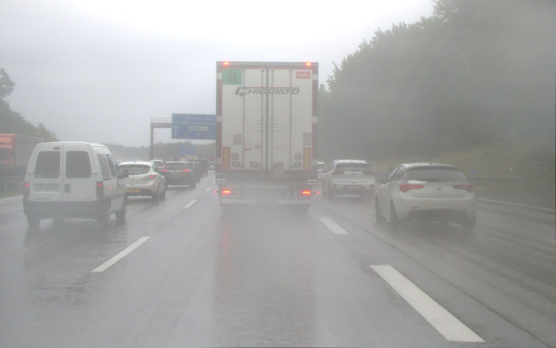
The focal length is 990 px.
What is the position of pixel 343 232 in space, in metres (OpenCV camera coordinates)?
(1.40, 1.28, 20.65)

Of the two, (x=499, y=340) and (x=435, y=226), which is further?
(x=435, y=226)

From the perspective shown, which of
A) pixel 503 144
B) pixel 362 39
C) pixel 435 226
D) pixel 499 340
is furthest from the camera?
pixel 503 144

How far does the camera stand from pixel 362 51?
81.6 feet

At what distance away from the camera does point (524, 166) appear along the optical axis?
198 feet

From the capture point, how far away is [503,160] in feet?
217

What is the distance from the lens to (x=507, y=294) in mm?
11438

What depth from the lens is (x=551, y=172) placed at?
5707cm

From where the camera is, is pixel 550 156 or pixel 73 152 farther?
pixel 550 156

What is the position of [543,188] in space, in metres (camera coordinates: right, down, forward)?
(14.56, 1.00, 54.13)

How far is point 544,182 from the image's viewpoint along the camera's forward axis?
2167 inches

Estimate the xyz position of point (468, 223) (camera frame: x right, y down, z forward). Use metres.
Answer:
(3.85, 1.06, 19.86)

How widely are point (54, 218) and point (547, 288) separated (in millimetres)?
12612

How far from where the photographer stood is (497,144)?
6410 cm

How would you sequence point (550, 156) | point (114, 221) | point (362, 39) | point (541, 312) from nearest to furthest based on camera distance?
point (541, 312) < point (114, 221) < point (362, 39) < point (550, 156)

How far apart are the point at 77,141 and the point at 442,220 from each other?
786 cm

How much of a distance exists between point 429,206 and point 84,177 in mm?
7316

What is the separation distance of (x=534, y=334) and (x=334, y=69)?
1665 cm

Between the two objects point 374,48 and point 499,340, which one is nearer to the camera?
point 499,340

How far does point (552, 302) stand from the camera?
10879 millimetres

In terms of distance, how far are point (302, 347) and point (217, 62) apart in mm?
7402

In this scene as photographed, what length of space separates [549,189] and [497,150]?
10.3 meters

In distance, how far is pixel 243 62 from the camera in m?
25.0
